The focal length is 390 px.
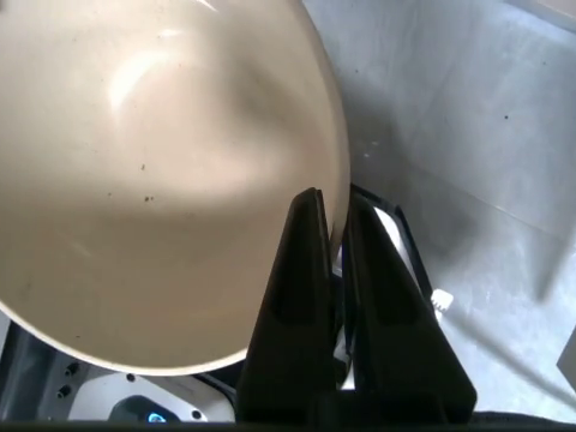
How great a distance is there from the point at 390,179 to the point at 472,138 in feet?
0.462

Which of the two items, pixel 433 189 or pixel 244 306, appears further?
pixel 433 189

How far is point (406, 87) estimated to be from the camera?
2.014ft

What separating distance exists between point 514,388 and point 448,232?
315 mm

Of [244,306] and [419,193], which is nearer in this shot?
[244,306]

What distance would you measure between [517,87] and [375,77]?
0.212 metres

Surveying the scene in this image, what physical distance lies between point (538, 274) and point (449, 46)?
393 mm

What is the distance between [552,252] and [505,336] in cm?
17.1

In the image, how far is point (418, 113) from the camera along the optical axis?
2.027ft

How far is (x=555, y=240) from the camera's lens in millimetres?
601

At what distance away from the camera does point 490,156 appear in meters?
0.600

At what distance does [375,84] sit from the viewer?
2.059ft

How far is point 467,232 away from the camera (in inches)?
25.22

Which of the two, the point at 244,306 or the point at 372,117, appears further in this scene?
the point at 372,117

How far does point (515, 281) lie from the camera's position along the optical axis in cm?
63.7

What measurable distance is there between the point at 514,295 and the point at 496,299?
29mm

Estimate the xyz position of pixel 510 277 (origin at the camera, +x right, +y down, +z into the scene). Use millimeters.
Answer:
(374, 104, 639)

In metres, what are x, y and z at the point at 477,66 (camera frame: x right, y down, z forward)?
(0.286, -0.226, 0.577)

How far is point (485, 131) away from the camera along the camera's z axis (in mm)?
593

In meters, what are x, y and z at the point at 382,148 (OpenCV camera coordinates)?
(0.158, -0.113, 0.649)

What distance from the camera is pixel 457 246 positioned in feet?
2.138
